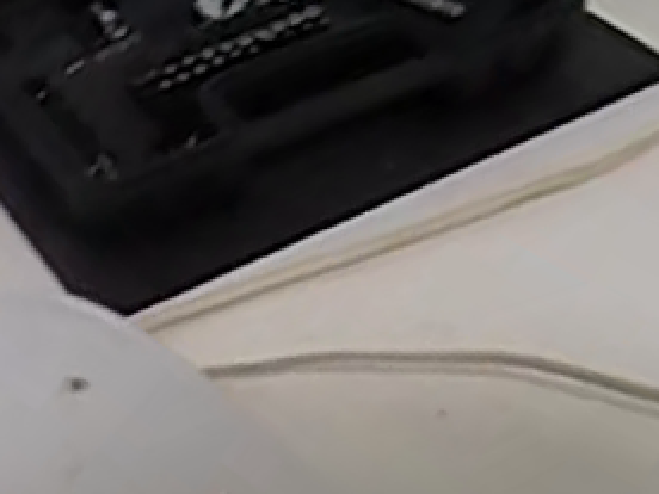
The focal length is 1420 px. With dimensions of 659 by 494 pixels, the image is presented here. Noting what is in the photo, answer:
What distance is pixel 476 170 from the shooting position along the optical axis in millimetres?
527

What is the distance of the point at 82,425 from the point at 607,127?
0.850ft

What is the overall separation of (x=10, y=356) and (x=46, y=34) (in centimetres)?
21.6

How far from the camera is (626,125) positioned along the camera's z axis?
1.818ft

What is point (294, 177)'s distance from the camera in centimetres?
49.4

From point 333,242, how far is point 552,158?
3.77 inches

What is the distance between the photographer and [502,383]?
1.426 feet

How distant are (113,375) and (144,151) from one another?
0.13m

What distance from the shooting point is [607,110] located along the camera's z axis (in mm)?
551

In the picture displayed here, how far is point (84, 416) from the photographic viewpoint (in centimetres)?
37.9

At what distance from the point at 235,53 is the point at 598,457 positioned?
197mm

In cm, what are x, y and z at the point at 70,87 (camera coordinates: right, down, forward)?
(-9.9, -6.1, 53.4)

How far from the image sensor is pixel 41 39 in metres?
0.57

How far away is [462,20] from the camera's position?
563 mm

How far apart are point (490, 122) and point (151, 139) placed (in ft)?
0.41

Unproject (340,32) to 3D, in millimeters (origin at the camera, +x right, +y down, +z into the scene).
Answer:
(4, -82, 541)

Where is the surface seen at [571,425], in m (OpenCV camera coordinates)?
(0.070, 0.052, 0.434)

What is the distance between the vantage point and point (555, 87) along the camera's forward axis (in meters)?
0.54
